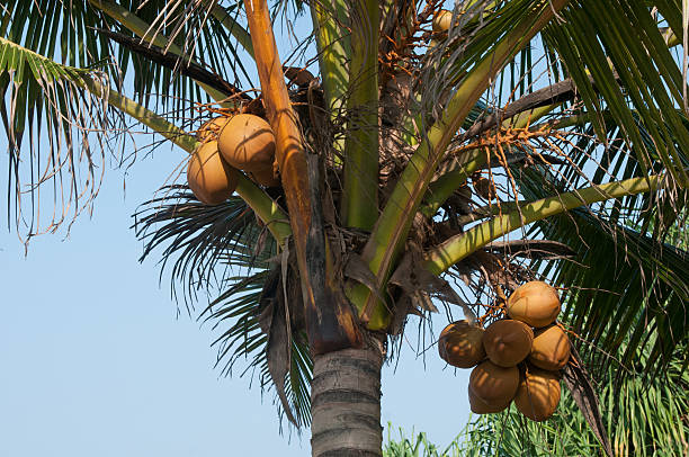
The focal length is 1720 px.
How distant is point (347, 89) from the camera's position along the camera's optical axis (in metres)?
5.62

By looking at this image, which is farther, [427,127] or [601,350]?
[601,350]

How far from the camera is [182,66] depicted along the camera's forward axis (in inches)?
218

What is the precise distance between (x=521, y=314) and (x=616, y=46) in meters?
1.22

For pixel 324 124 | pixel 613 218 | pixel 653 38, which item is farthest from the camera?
pixel 613 218

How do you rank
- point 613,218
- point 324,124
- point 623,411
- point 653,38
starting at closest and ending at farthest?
point 653,38
point 324,124
point 613,218
point 623,411

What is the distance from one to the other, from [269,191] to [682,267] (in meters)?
2.20

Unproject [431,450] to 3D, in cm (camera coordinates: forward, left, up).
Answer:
(1986, -101, -257)

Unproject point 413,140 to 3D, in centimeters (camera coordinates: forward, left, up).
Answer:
(622, -25, 32)

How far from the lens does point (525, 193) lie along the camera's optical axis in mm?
8469

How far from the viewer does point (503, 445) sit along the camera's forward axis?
1894 centimetres

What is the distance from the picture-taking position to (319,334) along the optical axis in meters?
5.09

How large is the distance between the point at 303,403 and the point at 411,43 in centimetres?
441

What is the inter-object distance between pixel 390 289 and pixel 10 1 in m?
2.12

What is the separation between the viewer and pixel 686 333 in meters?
7.50

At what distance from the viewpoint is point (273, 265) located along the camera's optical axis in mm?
5703

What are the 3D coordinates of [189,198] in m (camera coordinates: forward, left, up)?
(6.86, 0.62, 0.12)

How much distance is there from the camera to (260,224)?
6055mm

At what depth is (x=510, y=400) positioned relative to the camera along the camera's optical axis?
559 cm

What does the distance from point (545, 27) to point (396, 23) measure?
3.90ft

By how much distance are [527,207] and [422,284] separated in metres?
0.52

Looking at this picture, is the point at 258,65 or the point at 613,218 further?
the point at 613,218

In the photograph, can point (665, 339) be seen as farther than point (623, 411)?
No
